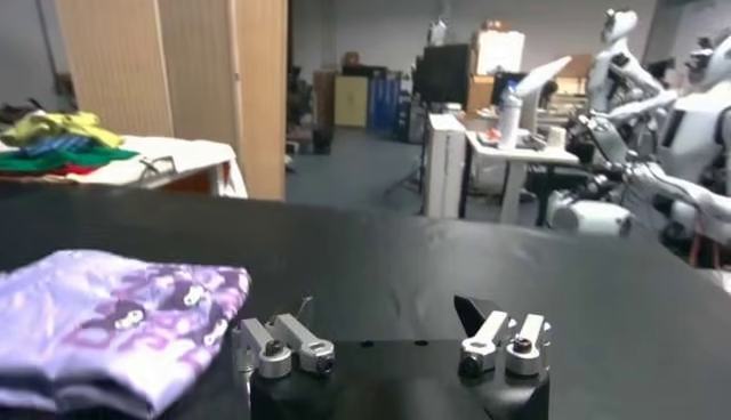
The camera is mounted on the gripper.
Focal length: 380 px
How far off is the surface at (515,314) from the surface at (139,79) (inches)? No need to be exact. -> Approx. 101 inches
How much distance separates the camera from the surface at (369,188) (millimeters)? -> Approx. 3705 millimeters
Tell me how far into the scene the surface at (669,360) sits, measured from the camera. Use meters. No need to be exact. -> Approx. 0.37 meters
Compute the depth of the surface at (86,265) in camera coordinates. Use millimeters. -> Approx. 407 millimeters
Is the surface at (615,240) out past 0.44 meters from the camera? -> Yes
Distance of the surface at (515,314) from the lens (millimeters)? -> Approx. 433 millimeters
